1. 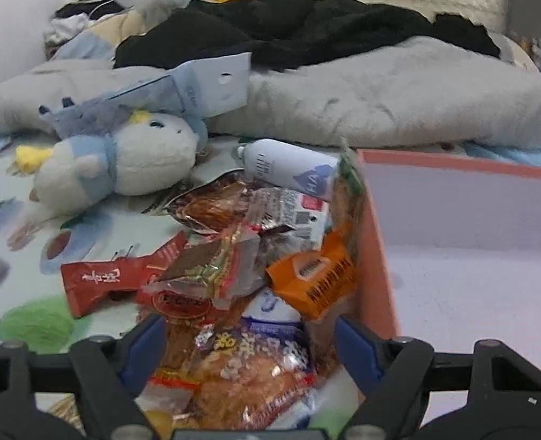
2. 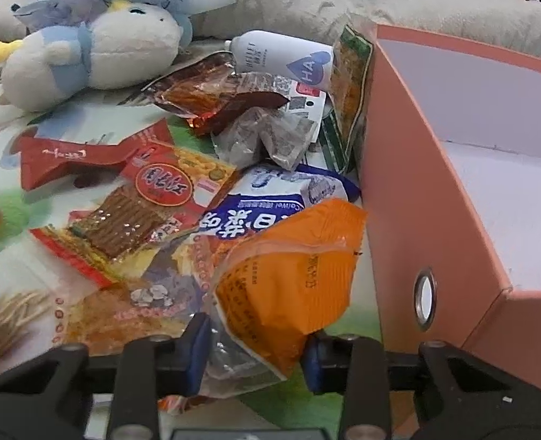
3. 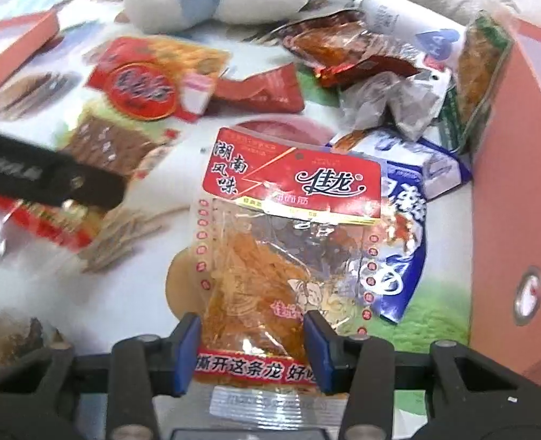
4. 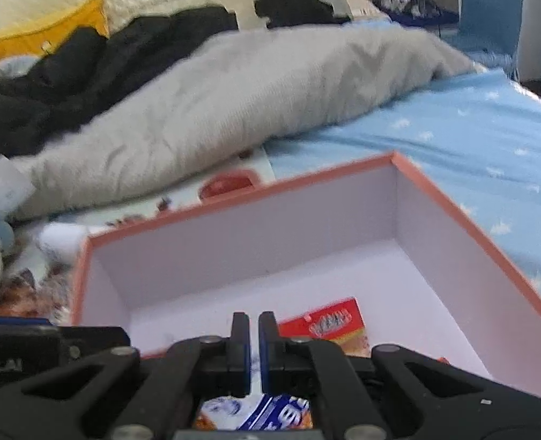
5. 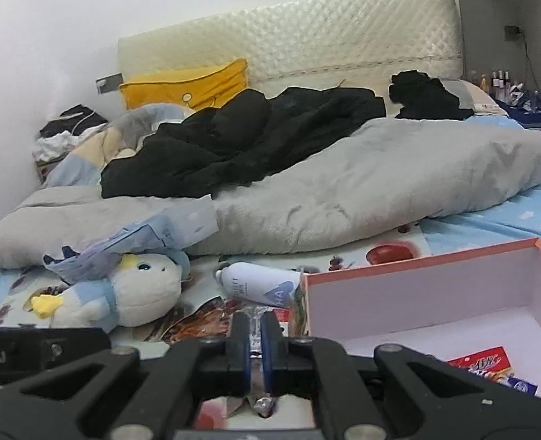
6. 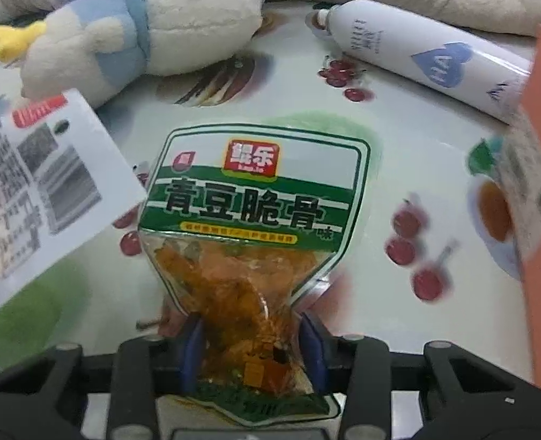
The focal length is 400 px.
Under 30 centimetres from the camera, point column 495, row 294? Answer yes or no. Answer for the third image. Yes
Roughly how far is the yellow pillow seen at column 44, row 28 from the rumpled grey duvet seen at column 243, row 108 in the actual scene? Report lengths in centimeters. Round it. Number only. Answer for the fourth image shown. 141
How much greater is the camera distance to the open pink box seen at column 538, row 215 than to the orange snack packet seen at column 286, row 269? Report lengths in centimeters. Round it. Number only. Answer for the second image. 19
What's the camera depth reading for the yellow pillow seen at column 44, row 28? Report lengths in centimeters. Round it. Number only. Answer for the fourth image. 140
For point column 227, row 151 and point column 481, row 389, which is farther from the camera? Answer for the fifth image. point column 227, row 151
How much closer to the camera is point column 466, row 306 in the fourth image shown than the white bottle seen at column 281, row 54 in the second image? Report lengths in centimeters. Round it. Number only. 11
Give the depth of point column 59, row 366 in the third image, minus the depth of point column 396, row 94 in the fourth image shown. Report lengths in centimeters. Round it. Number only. -65
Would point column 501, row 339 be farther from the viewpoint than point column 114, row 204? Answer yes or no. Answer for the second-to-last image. No
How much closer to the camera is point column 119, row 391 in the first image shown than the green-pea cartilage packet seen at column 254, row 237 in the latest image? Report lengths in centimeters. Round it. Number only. 7
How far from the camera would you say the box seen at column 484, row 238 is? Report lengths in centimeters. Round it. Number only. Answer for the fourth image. 28
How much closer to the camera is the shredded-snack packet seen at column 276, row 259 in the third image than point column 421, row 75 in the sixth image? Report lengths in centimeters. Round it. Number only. 13
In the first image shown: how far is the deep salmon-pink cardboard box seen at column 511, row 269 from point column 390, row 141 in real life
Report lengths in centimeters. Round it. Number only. 29
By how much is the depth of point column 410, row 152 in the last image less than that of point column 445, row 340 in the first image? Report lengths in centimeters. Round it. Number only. 6
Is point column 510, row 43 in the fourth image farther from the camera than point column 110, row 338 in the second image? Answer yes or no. Yes
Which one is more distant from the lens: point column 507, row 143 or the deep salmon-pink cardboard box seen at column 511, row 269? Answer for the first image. point column 507, row 143
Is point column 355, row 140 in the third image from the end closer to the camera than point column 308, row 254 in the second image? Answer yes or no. No
